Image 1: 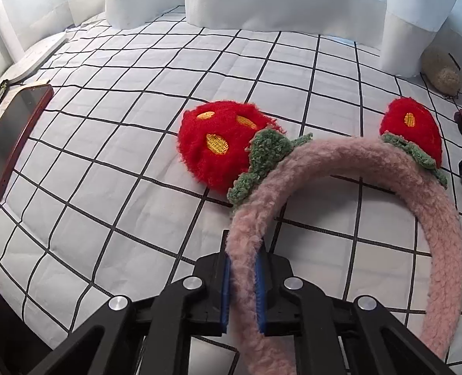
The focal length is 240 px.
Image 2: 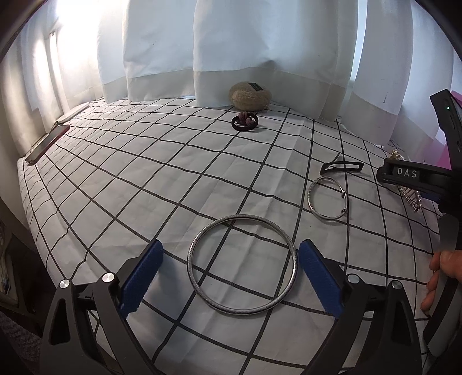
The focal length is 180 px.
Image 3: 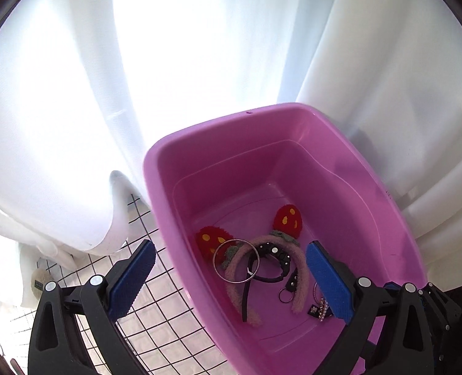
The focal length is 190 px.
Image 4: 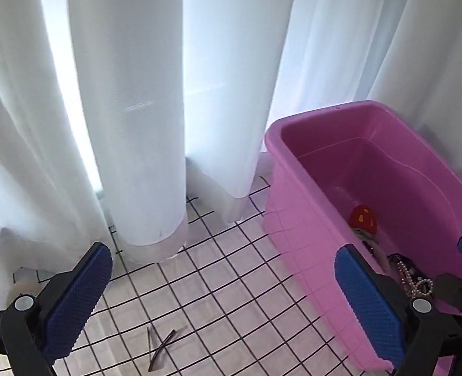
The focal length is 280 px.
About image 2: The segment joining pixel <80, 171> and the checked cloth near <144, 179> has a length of 4.8 in.
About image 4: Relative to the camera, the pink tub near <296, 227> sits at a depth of 13.1 in.
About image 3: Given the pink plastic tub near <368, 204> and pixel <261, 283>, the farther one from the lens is pixel <261, 283>.
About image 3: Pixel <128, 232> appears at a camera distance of 12.3 in.
